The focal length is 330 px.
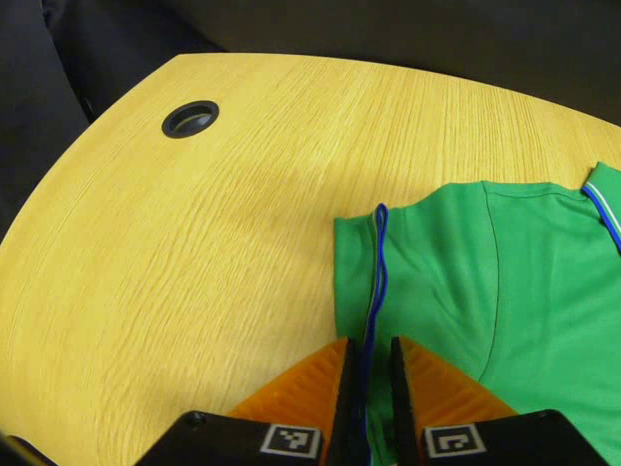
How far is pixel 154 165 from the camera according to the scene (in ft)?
0.739

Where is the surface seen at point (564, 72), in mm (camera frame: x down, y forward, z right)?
(-178, 198, 235)

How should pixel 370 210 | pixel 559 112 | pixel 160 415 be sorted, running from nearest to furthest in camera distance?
pixel 160 415 → pixel 370 210 → pixel 559 112

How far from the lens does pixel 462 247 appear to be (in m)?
0.159

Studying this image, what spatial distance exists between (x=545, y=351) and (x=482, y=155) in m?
0.159

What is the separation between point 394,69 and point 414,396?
0.307 metres

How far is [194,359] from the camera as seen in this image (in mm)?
146

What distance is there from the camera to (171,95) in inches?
10.99

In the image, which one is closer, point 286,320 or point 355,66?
point 286,320

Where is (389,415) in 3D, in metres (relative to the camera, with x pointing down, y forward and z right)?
(0.094, 0.119, 0.030)

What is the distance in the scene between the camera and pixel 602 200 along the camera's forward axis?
0.514 ft

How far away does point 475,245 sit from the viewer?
15.8cm

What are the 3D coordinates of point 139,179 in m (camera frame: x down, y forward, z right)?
(-0.043, 0.218, -0.134)

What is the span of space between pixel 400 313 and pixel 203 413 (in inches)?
4.11

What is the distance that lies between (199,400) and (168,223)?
0.395 ft

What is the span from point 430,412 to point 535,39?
1.070 feet

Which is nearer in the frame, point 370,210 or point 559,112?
point 370,210

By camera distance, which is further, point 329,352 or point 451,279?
point 451,279

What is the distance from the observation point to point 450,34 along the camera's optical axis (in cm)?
22.1

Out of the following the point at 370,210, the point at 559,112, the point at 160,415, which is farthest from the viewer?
the point at 559,112

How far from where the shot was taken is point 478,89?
0.246m

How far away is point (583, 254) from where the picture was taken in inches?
5.73

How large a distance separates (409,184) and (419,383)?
13.8cm
